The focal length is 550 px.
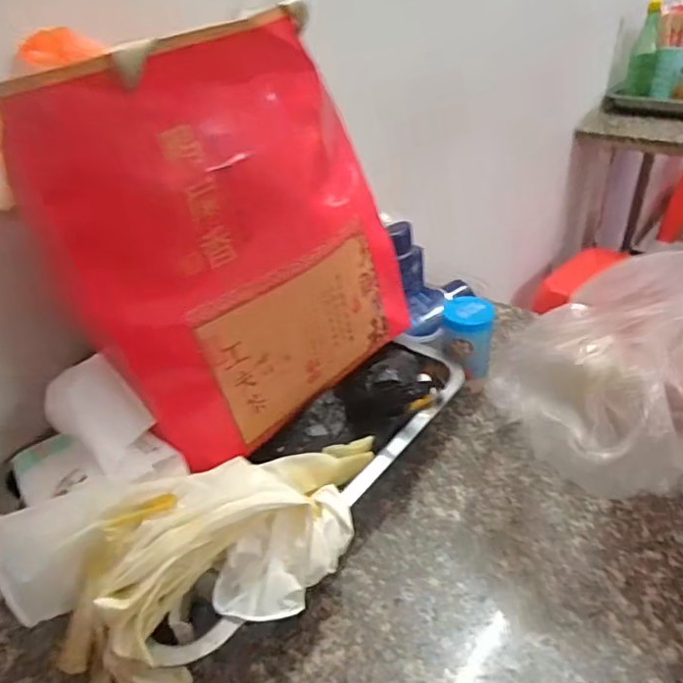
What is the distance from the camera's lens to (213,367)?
1.246 feet

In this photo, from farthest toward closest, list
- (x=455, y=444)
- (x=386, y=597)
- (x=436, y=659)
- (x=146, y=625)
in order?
(x=455, y=444) → (x=386, y=597) → (x=436, y=659) → (x=146, y=625)

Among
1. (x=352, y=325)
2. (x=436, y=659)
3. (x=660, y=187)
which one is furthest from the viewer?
(x=660, y=187)

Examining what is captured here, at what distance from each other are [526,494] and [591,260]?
3.400 feet

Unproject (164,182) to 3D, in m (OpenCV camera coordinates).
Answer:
(-0.104, -0.094, 0.324)

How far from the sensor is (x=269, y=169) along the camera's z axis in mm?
365

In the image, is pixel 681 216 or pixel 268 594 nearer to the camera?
pixel 268 594

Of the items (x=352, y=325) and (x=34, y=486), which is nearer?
(x=34, y=486)

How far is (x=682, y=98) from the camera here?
51.01 inches

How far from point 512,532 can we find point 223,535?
0.223 metres

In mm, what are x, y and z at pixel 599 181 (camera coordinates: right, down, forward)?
(655, -407, 1404)

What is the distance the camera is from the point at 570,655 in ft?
1.151

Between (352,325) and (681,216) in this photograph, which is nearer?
(352,325)

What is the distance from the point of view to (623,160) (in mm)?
1682

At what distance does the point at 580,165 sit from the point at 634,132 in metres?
0.150

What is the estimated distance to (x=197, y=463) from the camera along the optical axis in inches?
15.62

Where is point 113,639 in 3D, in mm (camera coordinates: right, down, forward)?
(-134, 174, 323)

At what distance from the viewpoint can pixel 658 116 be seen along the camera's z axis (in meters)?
1.301

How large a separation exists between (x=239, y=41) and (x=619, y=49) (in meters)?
1.385

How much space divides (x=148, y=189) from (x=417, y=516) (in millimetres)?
313

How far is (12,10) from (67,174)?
34.2 centimetres

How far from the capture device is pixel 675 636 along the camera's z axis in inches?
13.98

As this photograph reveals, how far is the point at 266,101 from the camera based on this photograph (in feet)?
1.150
